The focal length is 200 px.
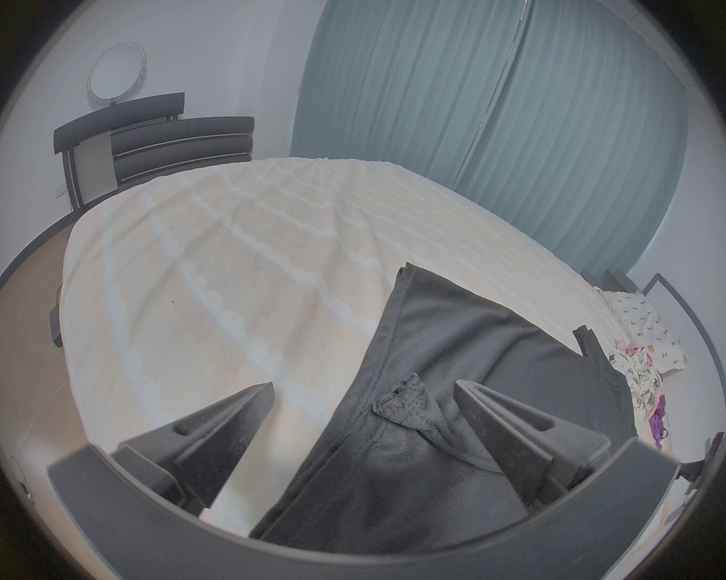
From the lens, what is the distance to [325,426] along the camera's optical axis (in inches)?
4.04

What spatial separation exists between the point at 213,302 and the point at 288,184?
33.4cm

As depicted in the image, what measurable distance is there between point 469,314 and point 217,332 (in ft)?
0.787

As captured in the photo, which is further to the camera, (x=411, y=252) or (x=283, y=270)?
(x=411, y=252)

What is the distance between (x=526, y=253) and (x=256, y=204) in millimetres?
797

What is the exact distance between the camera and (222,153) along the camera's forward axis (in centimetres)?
122.1

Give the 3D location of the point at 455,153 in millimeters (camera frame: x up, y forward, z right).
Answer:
(984, 1151, 672)

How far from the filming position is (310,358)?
0.131 meters

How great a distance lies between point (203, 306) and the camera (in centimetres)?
13.0

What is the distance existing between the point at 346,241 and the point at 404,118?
5.256ft

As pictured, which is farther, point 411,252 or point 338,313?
point 411,252

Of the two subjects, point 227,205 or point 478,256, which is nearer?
point 227,205

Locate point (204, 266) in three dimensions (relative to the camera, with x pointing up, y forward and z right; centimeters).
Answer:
(2.2, 15.7, -15.1)

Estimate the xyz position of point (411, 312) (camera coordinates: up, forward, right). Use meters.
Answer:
(-0.021, 0.184, 0.047)

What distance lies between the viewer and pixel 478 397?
0.230 feet

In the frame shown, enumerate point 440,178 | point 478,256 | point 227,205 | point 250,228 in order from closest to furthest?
point 250,228
point 227,205
point 478,256
point 440,178

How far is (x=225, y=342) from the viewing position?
118mm

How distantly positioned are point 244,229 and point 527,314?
1.438ft

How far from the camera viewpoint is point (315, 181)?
43.1cm

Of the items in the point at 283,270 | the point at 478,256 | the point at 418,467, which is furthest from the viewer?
the point at 478,256

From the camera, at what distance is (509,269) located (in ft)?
1.233

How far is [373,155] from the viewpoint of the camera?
145.3 cm

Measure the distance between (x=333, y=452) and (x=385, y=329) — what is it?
100mm
